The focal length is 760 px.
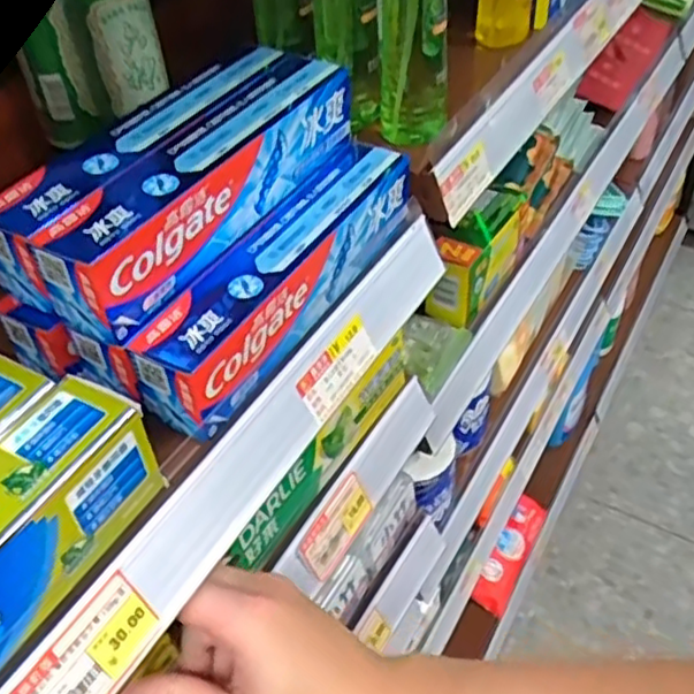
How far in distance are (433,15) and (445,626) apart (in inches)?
37.21

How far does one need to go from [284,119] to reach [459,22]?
0.969 ft

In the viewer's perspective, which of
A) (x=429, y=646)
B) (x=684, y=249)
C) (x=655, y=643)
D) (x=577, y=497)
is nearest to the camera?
(x=429, y=646)

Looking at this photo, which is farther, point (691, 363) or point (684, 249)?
point (684, 249)

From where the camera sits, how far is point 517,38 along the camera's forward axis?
607mm

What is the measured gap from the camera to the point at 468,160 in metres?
0.51

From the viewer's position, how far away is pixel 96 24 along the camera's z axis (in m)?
0.47

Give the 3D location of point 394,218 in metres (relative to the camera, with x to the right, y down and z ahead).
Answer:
(0.029, -0.078, 0.460)

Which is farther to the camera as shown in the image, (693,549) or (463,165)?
(693,549)

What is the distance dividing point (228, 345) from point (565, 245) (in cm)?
71.6

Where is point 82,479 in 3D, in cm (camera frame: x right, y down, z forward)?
(-10.1, 5.0, 28.8)

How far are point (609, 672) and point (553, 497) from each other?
1441 millimetres

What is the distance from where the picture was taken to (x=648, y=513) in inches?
75.13

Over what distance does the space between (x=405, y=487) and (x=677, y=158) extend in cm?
194.1

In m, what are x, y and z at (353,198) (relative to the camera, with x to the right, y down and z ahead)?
(0.004, -0.082, 0.421)

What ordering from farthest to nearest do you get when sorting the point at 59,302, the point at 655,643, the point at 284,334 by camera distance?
the point at 655,643, the point at 284,334, the point at 59,302

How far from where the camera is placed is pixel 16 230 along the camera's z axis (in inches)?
13.02

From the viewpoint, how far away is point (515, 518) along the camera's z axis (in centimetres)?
161.2

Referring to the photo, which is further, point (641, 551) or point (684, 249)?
point (684, 249)

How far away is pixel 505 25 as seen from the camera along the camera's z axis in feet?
1.95

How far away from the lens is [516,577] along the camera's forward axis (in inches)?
61.49

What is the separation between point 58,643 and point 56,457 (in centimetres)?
7.4

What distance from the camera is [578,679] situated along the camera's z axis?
37.6cm
